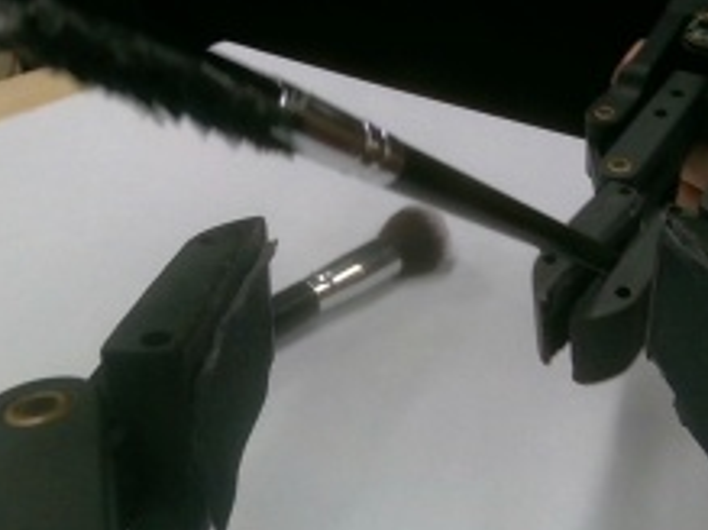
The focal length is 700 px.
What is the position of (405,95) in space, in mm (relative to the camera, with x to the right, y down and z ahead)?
(41, -132, 537)

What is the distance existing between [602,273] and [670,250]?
0.060 meters

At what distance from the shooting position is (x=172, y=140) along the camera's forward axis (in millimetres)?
445

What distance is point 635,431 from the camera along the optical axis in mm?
271

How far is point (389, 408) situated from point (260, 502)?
0.062 m

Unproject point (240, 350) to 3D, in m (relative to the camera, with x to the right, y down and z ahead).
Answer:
(-0.013, 0.010, 0.084)

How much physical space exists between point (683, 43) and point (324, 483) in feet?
0.591

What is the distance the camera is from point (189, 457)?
0.071 meters

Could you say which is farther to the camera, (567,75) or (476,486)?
(567,75)

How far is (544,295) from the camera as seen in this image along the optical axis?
0.484ft

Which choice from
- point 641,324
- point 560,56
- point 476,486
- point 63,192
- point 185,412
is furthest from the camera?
point 560,56

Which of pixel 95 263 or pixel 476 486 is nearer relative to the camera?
pixel 476 486

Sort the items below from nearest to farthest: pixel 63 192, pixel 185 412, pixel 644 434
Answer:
pixel 185 412 < pixel 644 434 < pixel 63 192

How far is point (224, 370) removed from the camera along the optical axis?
0.257 feet

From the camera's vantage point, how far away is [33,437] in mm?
64

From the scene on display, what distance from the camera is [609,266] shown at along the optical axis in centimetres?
14.9

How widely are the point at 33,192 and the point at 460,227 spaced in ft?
0.756

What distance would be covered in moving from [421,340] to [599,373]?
160 mm

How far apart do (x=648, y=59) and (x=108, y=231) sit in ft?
0.873

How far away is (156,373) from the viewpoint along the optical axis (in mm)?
69

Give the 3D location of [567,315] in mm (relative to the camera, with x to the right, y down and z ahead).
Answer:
(46, 11, 149)

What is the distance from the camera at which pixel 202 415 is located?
7.2cm

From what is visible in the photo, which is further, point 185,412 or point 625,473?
point 625,473
